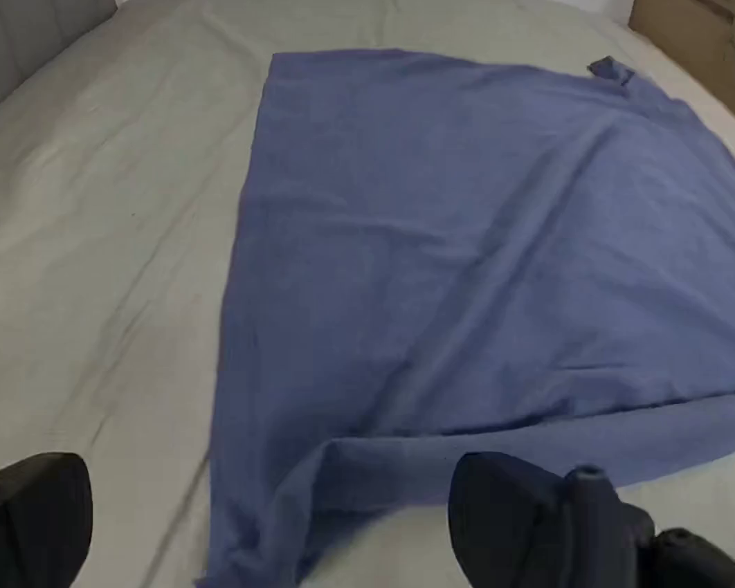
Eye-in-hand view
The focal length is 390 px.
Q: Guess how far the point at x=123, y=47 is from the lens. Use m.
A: About 0.435 m
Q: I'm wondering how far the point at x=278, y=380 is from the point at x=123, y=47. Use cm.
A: About 58.5 cm
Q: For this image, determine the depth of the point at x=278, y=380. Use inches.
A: About 6.6 in
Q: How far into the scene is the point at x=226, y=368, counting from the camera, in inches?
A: About 6.6 in
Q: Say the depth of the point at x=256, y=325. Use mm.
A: About 184 mm
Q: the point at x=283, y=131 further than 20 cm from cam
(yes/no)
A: Yes
